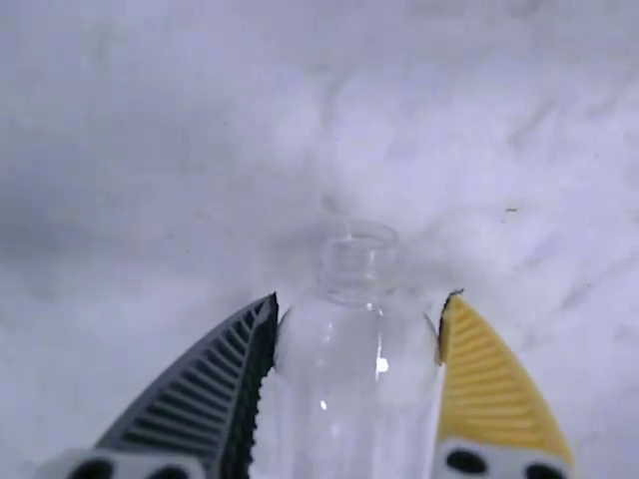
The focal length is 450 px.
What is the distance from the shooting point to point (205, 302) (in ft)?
0.45

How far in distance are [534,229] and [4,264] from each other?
0.507ft

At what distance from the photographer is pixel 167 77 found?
11.4 centimetres

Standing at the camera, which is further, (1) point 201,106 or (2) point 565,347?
(2) point 565,347

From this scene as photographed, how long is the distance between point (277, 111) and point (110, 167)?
0.05 metres

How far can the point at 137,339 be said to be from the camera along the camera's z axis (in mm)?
141

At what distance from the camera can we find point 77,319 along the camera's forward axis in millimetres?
139

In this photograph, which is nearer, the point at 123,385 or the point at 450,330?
the point at 450,330

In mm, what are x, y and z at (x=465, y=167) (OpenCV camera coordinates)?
(40, -20, 124)

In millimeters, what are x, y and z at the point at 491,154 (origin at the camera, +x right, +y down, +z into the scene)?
(47, -24, 122)

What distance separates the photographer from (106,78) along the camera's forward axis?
11.4 cm

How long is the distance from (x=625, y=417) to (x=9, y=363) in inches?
8.12

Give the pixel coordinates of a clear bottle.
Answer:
(349, 379)

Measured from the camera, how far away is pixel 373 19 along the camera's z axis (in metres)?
0.11

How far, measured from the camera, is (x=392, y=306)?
5.26 inches

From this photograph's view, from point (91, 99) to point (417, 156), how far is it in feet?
0.28

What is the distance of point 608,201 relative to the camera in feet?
0.42
